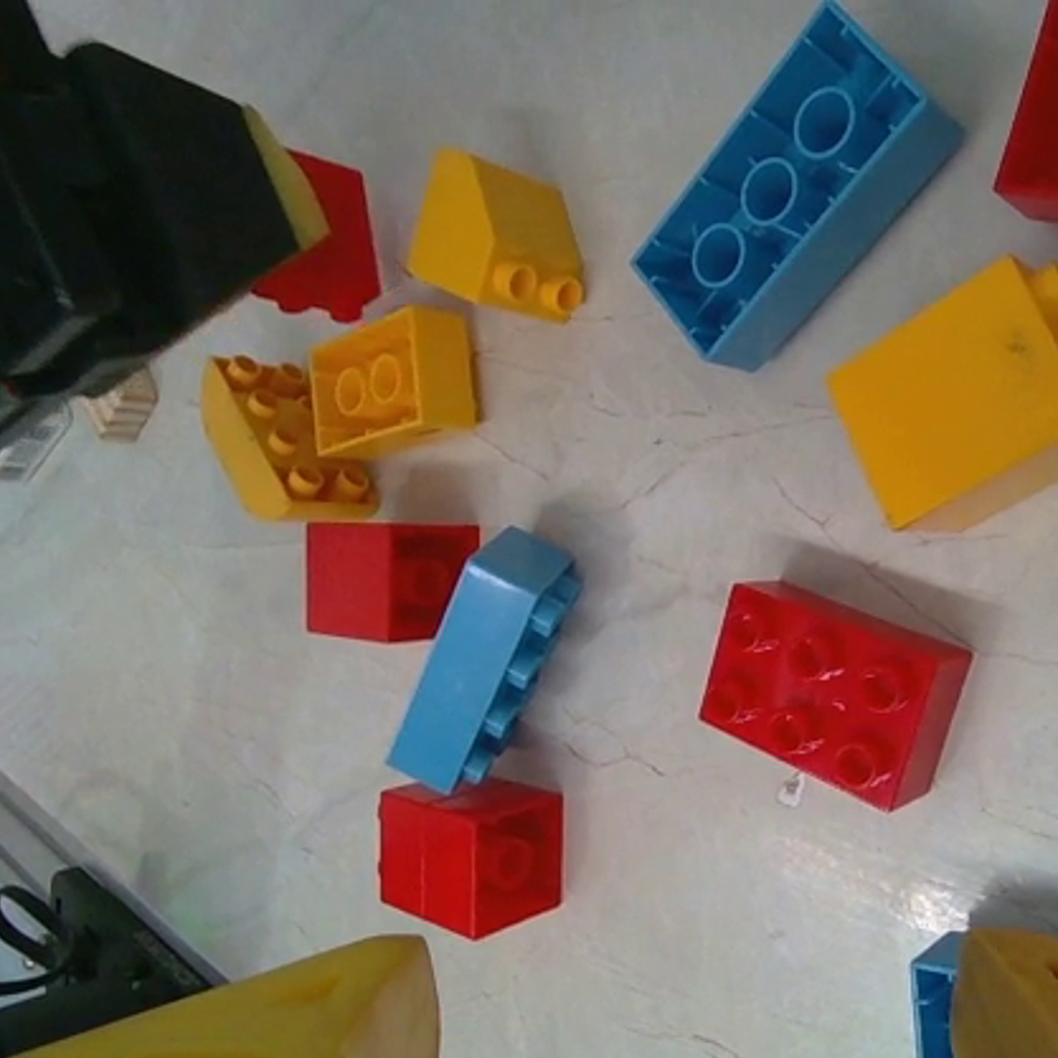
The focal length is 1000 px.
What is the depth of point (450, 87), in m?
0.28
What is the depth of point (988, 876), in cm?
20.0
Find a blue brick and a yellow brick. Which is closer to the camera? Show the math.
Blue brick: pixel (843, 138), depth ≈ 18.7 cm
Yellow brick: pixel (995, 394), depth ≈ 16.3 cm
Comparison: 16.3 < 18.7
Answer: yellow brick
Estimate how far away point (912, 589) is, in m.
0.21
